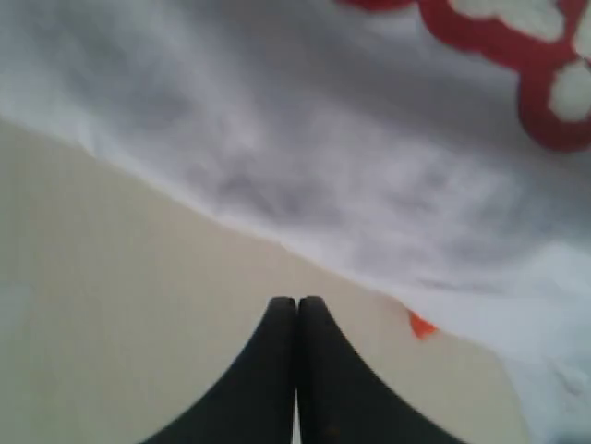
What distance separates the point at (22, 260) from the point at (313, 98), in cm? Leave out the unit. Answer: 13.2
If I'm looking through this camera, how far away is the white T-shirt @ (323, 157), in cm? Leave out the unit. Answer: 17.4
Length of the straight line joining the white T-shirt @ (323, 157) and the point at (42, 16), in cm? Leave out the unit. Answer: 11.7
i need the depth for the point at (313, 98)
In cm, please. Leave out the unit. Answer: 17.1
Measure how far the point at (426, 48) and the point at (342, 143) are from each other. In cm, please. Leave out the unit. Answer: 4.6
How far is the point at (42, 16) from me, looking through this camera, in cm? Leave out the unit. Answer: 17.1
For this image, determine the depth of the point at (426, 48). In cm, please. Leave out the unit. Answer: 16.8
